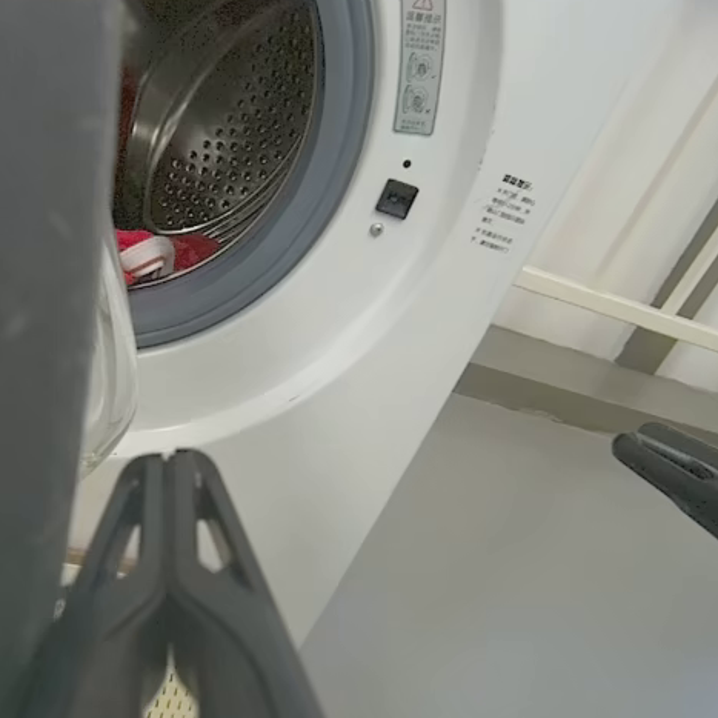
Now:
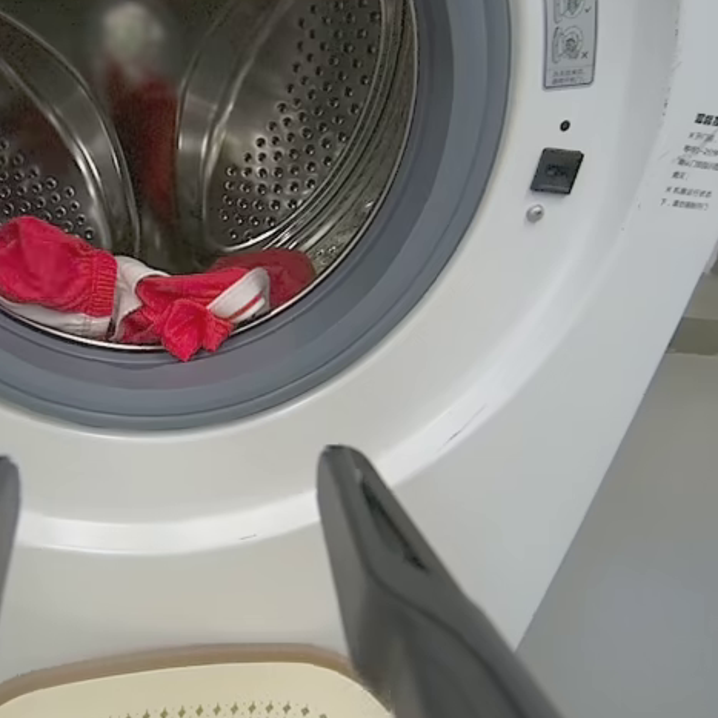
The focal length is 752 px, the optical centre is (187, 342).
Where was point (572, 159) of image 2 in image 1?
[409, 191]
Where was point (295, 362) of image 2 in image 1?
[169, 311]
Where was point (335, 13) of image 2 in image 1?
[286, 47]
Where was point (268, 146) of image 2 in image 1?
[212, 149]
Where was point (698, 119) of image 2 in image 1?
[506, 178]
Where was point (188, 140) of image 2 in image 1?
[142, 127]
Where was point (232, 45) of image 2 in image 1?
[195, 55]
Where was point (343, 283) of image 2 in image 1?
[229, 259]
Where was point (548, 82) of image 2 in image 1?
[397, 126]
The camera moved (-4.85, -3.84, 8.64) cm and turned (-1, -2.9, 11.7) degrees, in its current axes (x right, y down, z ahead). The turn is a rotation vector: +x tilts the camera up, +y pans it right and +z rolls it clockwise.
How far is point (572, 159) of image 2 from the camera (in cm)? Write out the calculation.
Match in image 1: (409, 191)
Lens distortion: small
Corrected for the turn = (409, 191) rotated by (1, 2.9, -11.7) degrees = (414, 128)
Shift in x = 414 - 572 = -158 px
Pixels from centre = 414 - 187 = 227 px
Depth = (focal length · move right - pixels from centre · move ahead) / shift = (752 · (-4.85) - 227 · 8.64) / (-158) = (-3647.2 - 1961.28) / (-158) = -5608.48 / (-158) = 35.5 cm
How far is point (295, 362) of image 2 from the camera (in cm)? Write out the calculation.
Match in image 1: (169, 311)
Lens distortion: small
Corrected for the turn = (169, 311) rotated by (1, 2.9, -11.7) degrees = (200, 298)
Shift in x = 200 - 295 = -95 px
Pixels from centre = 200 - 187 = 13 px
Depth = (focal length · move right - pixels from centre · move ahead) / shift = (752 · (-4.85) - 13 · 8.64) / (-95) = (-3647.2 - 112.32) / (-95) = -3759.52 / (-95) = 39.6 cm
